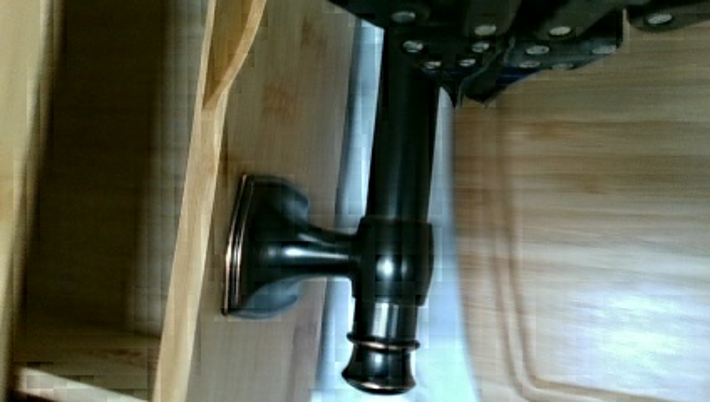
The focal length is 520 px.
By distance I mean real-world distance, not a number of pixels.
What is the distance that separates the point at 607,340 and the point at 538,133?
88 millimetres

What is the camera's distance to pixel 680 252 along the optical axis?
0.200m

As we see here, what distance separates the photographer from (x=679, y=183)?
20.3cm

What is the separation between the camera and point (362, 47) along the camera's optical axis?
0.252 meters

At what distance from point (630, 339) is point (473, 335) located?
0.198 feet

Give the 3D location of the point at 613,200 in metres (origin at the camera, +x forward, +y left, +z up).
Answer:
(0.208, -0.101, -0.002)

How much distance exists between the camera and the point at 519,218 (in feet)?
0.720

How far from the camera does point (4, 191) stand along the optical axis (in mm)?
174

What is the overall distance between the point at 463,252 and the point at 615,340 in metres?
0.068

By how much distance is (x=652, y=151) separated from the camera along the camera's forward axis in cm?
20.7

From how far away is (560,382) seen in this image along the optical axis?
20.8cm

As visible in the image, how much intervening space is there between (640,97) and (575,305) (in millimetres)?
88

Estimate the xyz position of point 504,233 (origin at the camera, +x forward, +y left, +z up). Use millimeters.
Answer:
(221, -61, -16)

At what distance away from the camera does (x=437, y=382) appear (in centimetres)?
22.7

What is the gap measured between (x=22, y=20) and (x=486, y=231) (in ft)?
0.637

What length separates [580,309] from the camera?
0.206 m

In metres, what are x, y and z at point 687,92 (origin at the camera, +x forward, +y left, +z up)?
(0.204, -0.128, 0.040)

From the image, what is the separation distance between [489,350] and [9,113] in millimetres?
203
